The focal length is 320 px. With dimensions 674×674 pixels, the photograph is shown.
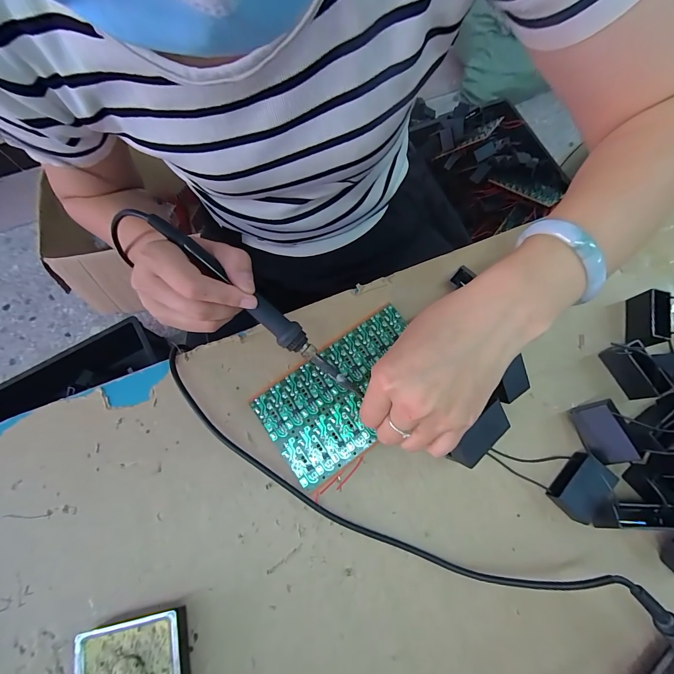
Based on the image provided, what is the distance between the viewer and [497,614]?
0.813 ft

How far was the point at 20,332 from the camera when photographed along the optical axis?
106.9cm

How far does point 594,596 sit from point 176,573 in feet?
1.073

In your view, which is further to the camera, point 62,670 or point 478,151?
point 478,151

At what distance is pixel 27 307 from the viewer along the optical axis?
111.0cm

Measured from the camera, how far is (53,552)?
10.06 inches

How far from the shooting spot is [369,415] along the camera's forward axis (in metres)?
0.222

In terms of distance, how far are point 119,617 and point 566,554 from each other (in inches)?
13.79

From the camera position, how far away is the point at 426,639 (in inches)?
9.42

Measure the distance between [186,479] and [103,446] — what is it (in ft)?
0.258

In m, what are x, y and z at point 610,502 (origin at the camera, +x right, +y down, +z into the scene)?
(0.211, 0.128, 0.247)

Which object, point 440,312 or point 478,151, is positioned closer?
point 440,312

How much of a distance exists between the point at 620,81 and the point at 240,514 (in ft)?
1.395

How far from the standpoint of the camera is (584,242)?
0.638ft

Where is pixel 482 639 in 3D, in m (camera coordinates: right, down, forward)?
(0.111, 0.231, 0.243)

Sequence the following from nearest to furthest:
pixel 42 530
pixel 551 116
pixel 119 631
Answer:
1. pixel 119 631
2. pixel 42 530
3. pixel 551 116

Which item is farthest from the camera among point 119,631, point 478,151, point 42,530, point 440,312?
point 478,151

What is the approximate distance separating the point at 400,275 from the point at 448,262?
0.055 meters

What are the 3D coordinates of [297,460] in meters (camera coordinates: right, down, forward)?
(-0.033, 0.104, 0.268)

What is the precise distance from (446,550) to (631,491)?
170 millimetres

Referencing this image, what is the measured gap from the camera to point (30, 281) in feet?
3.734

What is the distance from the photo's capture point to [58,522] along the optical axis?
0.856 feet
